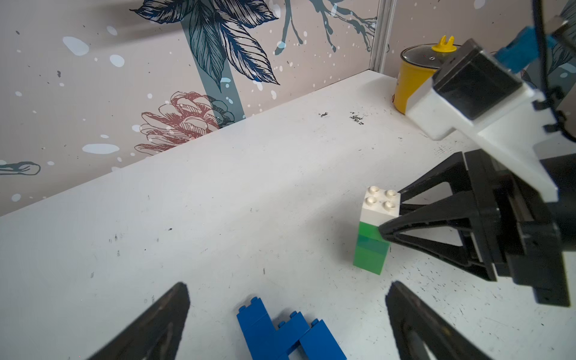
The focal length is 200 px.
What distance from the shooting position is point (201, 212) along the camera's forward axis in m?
0.383

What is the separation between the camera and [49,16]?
14.11 inches

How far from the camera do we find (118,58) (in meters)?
0.430

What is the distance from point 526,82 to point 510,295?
0.275 meters

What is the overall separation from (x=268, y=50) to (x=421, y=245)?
1.964 feet

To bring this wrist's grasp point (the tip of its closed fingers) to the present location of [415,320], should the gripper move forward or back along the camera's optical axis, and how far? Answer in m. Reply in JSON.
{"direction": "back", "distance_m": 0.019}

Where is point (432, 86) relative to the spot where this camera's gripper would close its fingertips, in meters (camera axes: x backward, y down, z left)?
(-0.025, -0.100, -0.086)

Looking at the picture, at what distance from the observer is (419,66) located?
17.55 inches

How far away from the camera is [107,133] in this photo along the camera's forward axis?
484 mm

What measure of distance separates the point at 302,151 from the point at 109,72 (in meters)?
0.448

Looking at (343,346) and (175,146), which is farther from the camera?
(175,146)

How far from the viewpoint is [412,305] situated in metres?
0.078

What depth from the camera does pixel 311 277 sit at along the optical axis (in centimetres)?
28.4

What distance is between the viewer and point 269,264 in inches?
11.90

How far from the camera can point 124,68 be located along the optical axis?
1.458 feet

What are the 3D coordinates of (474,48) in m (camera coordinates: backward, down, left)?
(-0.104, -0.061, -0.097)

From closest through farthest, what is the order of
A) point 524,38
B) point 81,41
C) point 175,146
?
point 524,38
point 81,41
point 175,146

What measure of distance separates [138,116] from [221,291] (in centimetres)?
45.4

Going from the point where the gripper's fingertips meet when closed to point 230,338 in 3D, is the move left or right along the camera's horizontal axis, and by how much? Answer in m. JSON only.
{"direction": "left", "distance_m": 0.068}

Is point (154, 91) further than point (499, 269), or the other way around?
point (154, 91)

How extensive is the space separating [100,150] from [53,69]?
16.7 centimetres

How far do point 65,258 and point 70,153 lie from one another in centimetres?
24.6

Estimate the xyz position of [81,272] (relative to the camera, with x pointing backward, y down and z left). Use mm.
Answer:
(-323, 146, 328)

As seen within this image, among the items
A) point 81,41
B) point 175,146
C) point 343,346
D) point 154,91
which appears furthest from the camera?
point 175,146

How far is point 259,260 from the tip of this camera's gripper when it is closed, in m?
0.228

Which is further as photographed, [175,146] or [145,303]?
[175,146]

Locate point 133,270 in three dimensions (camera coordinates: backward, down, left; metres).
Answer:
(-0.318, 0.139, 0.242)
